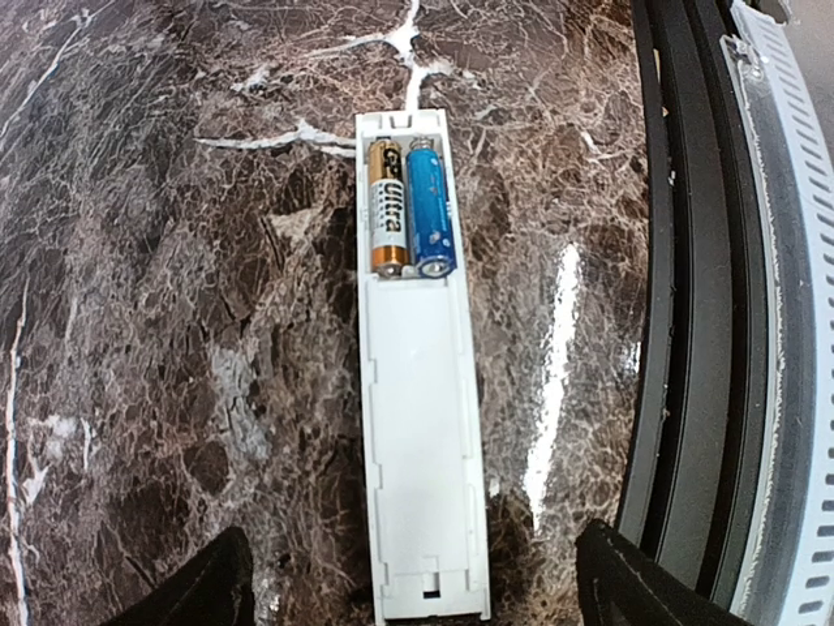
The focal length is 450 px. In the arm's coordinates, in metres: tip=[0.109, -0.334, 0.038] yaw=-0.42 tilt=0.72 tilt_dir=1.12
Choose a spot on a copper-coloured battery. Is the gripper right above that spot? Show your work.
Copper-coloured battery: pixel (388, 238)
Going straight down, the gripper lands at: (416, 545)
Gap right in the image ≈ -0.006 m
Gap up in the image ≈ 0.079 m
Image right, in the arm's axes = (cos(yaw), sin(yaw)) = (cos(-0.42), sin(-0.42)) = (0.913, -0.408)
Image up, in the arm's axes = (-sin(yaw), cos(yaw)) = (0.408, 0.913)
Move = gap right × image right + gap up × image up = -0.006 × (0.913, -0.408) + 0.079 × (0.408, 0.913) = (0.027, 0.075) m
New position = tip + move = (0.109, -0.334) + (0.027, 0.075) = (0.136, -0.259) m
Distance to move = √(0.027² + 0.075²) = 0.080 m
Lined up (within 0.02 m)? 0.080 ≥ 0.02, so no
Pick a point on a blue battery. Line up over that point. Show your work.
Blue battery: pixel (433, 238)
Going straight down, the gripper lands at: (416, 545)
Gap right in the image ≈ 0.006 m
Gap up in the image ≈ 0.076 m
Image right, in the arm's axes = (cos(yaw), sin(yaw)) = (cos(-0.42), sin(-0.42)) = (0.913, -0.408)
Image up, in the arm's axes = (-sin(yaw), cos(yaw)) = (0.408, 0.913)
Move = gap right × image right + gap up × image up = 0.006 × (0.913, -0.408) + 0.076 × (0.408, 0.913) = (0.036, 0.067) m
New position = tip + move = (0.109, -0.334) + (0.036, 0.067) = (0.145, -0.267) m
Distance to move = √(0.036² + 0.067²) = 0.076 m
Lined up before the move (within 0.02 m)? 0.076 ≥ 0.02, so no
